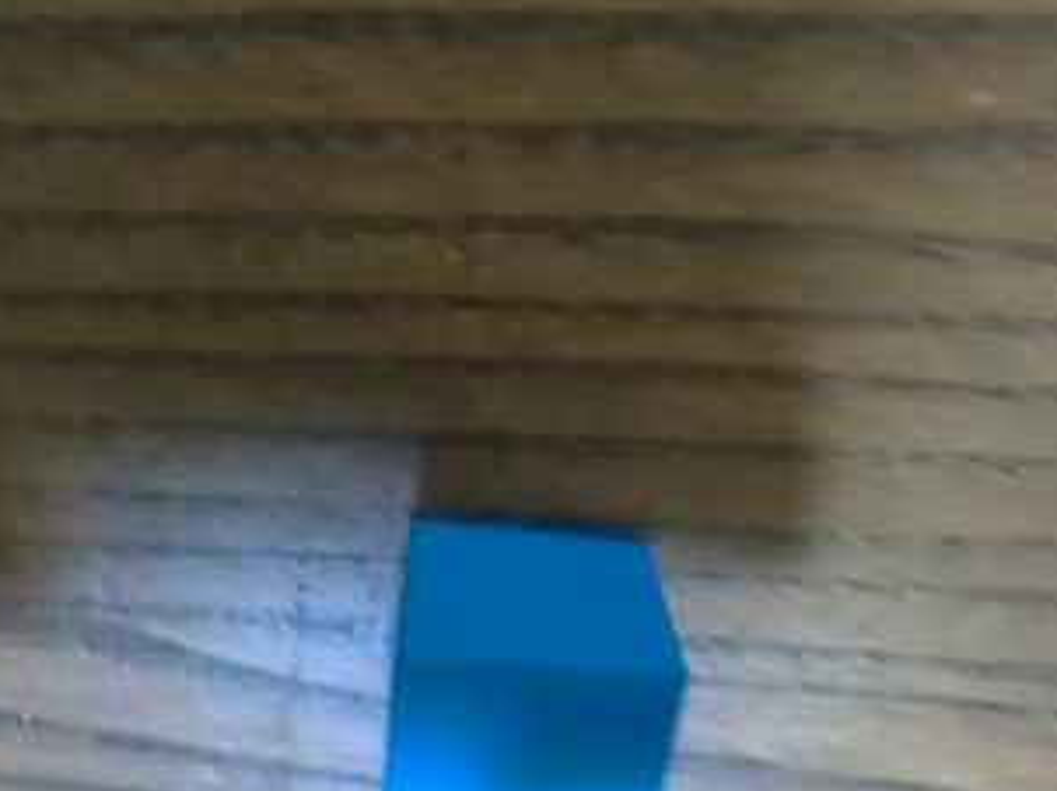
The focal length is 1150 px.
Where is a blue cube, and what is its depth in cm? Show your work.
Pixel: (530, 708)
Opposite edges: (389, 696), (678, 724)
Apparent span = √((678 − 389)² + (724 − 696)²) = 290 px
Actual span ≈ 2.6 cm
Depth = focal length × actual span ÷ apparent span = 1150 × 2.6 ÷ 290 = 10.3 cm
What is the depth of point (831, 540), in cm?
12.5
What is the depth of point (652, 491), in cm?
12.3
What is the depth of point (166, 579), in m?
0.13
